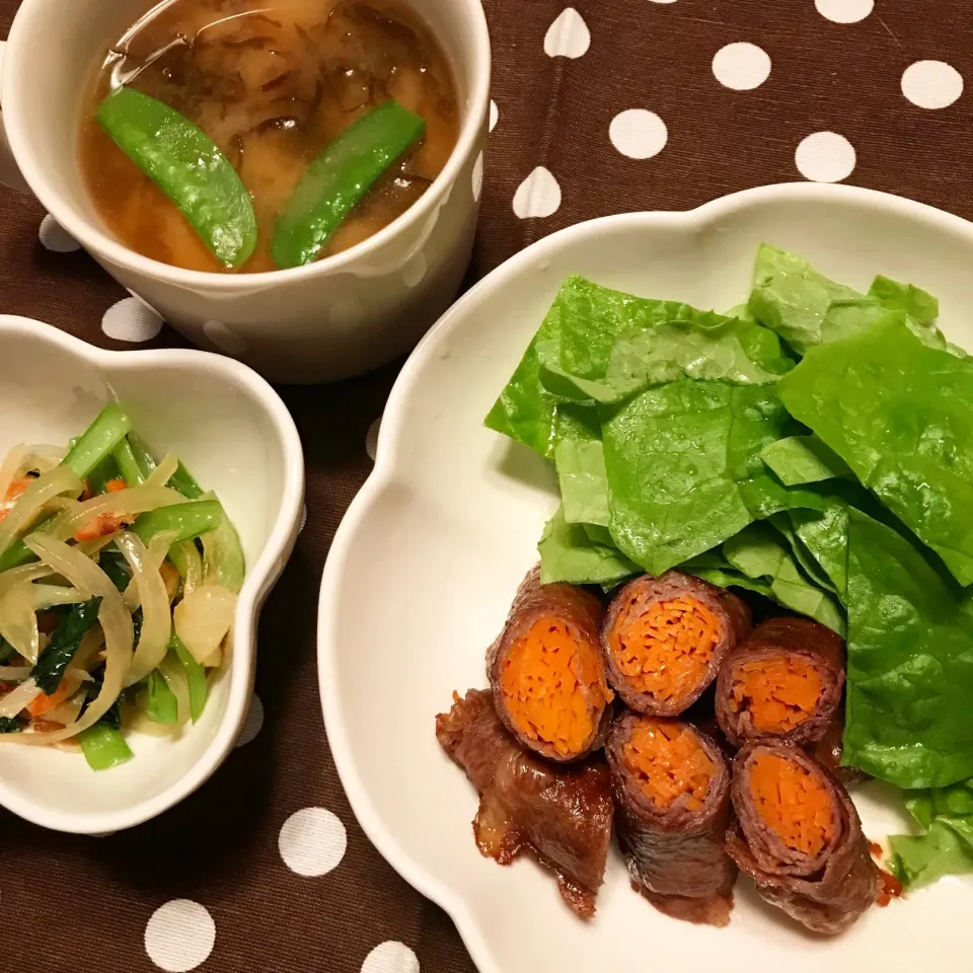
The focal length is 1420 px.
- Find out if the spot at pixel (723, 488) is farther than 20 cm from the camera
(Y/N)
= Y
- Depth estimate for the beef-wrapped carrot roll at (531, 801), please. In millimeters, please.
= 293
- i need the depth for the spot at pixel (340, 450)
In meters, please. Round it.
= 0.34
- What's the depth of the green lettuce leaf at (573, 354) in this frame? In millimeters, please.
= 317
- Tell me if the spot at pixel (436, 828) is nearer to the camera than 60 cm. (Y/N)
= Y
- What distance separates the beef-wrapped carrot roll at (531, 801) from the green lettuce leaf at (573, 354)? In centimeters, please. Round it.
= 10
